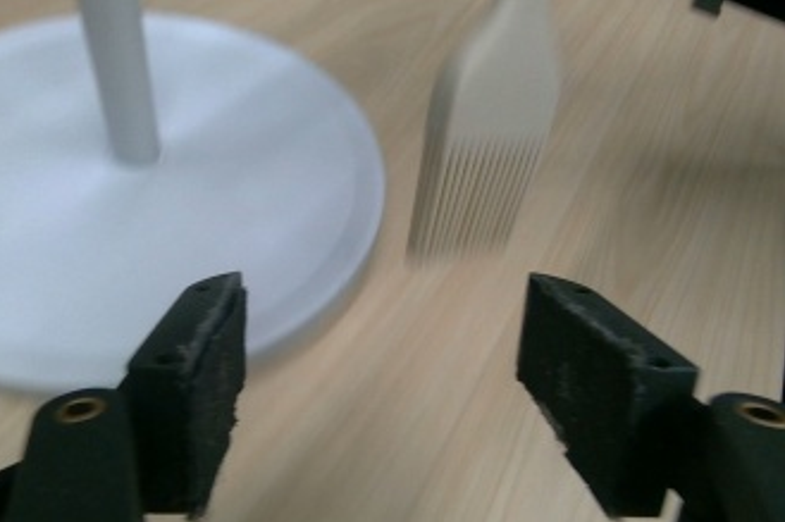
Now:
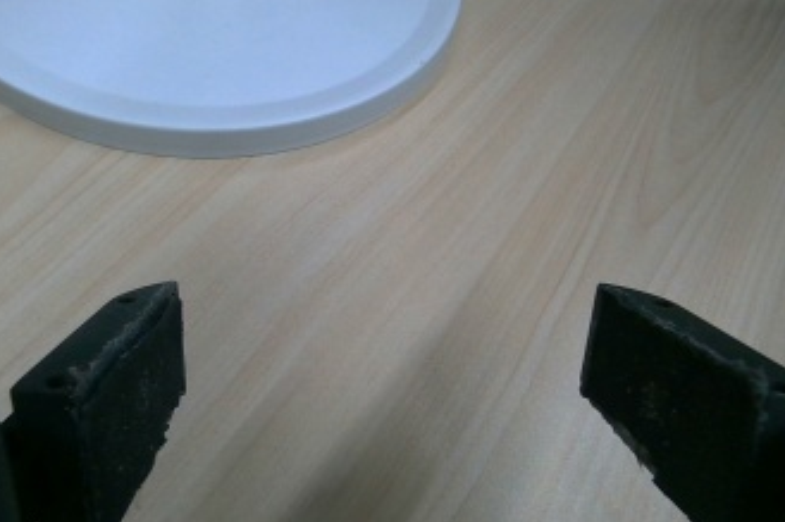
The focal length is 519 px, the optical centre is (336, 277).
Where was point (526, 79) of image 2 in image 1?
[454, 274]
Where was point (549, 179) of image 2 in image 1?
[479, 393]
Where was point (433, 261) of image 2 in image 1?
[357, 509]
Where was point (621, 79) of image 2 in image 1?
[548, 265]
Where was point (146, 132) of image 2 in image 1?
[55, 388]
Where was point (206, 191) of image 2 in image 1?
hidden
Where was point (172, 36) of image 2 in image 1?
[92, 268]
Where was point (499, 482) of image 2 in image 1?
out of view
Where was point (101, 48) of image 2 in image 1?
[15, 288]
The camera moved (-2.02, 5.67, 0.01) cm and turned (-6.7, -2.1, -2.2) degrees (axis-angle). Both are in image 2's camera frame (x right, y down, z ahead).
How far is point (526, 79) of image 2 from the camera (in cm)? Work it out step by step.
In image 1: (454, 274)
Lens distortion: small
Corrected for the turn = (454, 274) rotated by (6.7, 2.1, 2.2) degrees = (476, 218)
Shift in y = 218 - 79 = 139 px
Pixels from centre = 218 - 277 = -59 px
Depth = (focal length * move down - pixels from centre * move ahead) / shift = (519 * 5.67 - (-59) * 0.01) / 139 = (2942.73 - (-0.59)) / 139 = 2943.32 / 139 = 21.2 cm
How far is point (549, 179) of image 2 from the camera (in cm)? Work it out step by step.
In image 1: (479, 393)
Lens distortion: small
Corrected for the turn = (479, 393) rotated by (6.7, 2.1, 2.2) degrees = (493, 337)
Shift in y = 337 - 179 = 158 px
Pixels from centre = 337 - 277 = 60 px
Depth = (focal length * move down - pixels from centre * move ahead) / shift = (519 * 5.67 - 60 * 0.01) / 158 = (2942.73 - 0.6) / 158 = 2942.13 / 158 = 18.6 cm
